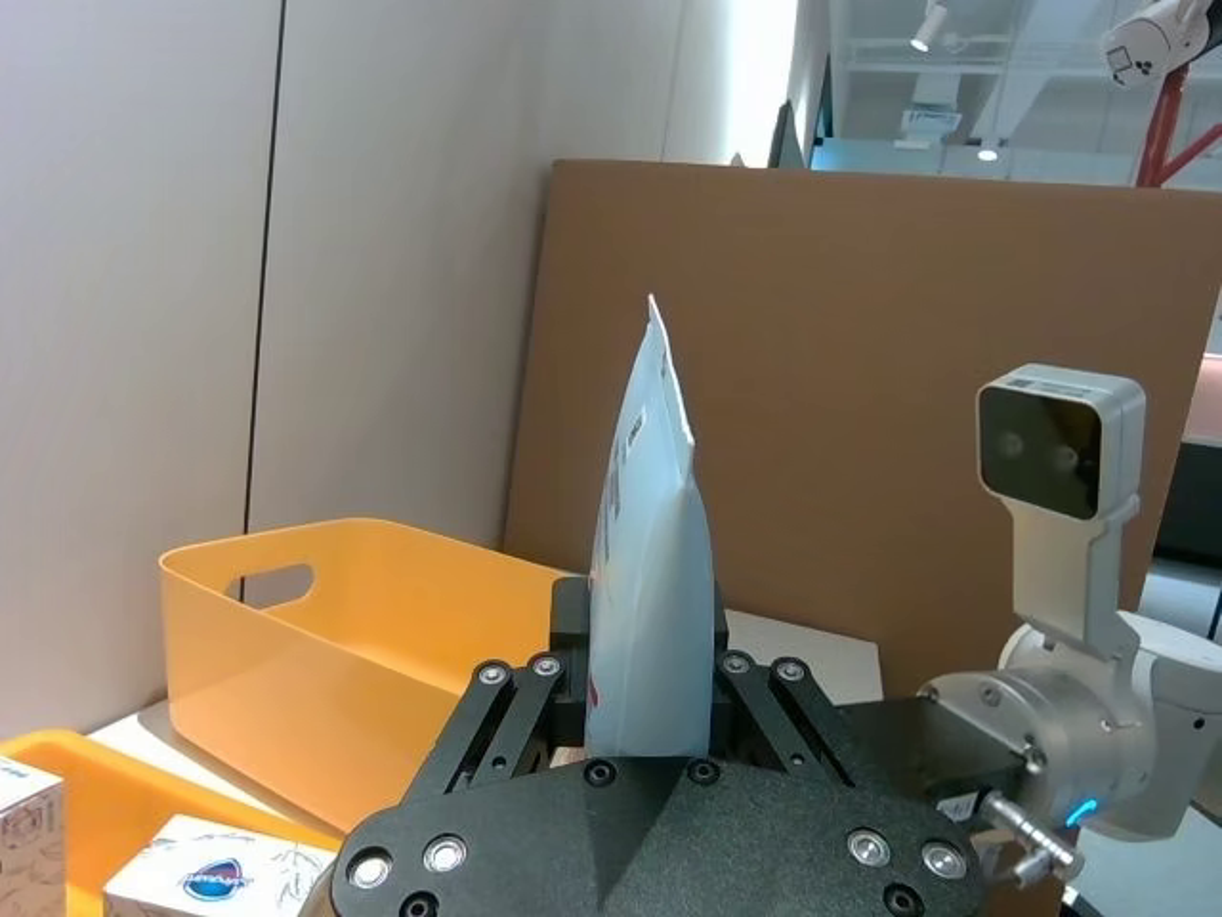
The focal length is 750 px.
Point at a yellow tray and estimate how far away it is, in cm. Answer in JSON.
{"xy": [325, 692], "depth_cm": 39.4}
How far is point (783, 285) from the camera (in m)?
0.850
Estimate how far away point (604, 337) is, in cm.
93.8
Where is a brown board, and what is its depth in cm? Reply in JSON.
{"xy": [842, 310], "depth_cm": 83.0}
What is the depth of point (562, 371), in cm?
96.4
